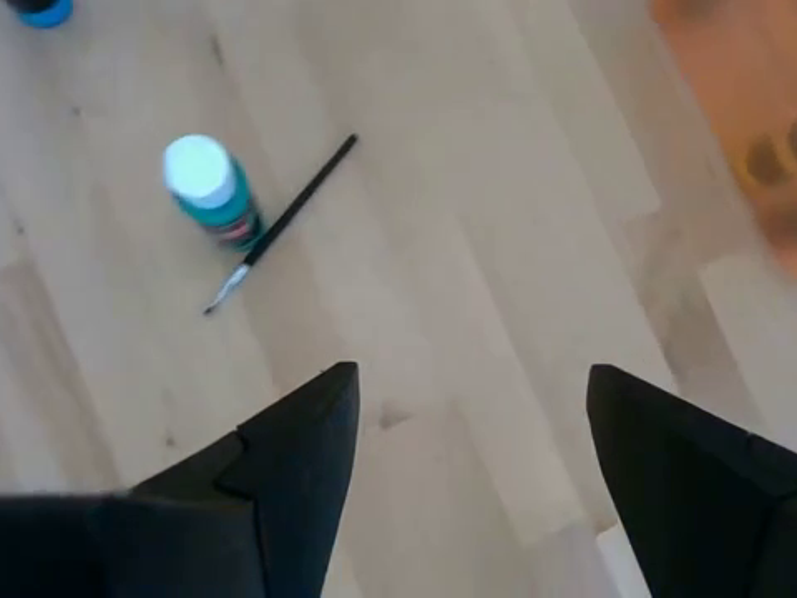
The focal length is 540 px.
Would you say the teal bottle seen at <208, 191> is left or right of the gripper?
Left.

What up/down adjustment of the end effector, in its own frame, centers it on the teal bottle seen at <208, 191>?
17 mm up in the tool frame.

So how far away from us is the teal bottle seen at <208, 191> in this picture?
About 225 mm.

